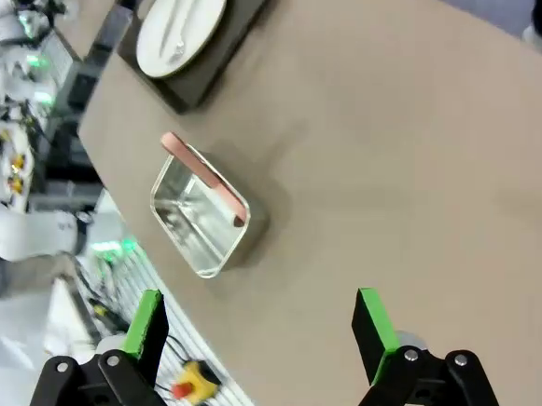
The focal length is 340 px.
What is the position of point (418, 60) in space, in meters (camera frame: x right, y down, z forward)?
(0.174, -0.168, 0.350)

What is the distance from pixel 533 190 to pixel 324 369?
322 millimetres

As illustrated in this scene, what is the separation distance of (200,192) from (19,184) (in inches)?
65.39

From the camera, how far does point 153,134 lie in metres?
0.617

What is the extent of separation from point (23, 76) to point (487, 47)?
269.3 cm

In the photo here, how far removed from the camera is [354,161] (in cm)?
39.0

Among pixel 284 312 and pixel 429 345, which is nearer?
pixel 429 345

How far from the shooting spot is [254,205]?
1.471ft

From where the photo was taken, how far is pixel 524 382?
253mm

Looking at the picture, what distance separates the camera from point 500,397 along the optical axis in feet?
0.871

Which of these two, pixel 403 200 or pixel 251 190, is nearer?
pixel 403 200

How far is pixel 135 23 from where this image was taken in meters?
0.691

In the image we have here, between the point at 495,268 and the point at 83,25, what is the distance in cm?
193.7

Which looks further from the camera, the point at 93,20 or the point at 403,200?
the point at 93,20

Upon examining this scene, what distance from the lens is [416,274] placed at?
340mm

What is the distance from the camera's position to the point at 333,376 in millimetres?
382

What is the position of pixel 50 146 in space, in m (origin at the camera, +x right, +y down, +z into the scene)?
(-1.208, -0.316, 1.575)

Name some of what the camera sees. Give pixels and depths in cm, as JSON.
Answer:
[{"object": "pan", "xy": [201, 219], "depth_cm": 52.0}, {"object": "table", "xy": [406, 159], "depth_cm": 35.5}, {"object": "plate", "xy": [183, 13], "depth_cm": 58.8}]
